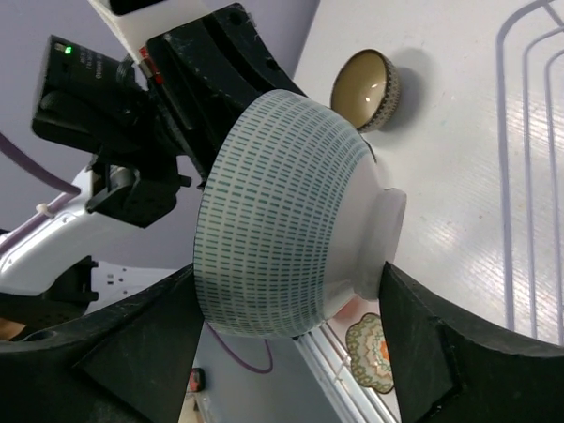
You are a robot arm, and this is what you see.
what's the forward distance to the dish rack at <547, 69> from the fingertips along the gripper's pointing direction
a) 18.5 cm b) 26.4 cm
b
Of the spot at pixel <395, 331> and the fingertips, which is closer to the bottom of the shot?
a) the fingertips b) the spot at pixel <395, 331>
b
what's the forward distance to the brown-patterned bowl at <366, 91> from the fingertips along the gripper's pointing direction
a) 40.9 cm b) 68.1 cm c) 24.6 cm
a
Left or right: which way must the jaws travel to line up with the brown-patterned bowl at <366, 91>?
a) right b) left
a
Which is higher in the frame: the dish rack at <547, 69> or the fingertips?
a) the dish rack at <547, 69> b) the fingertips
a
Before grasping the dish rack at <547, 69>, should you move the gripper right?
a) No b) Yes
b
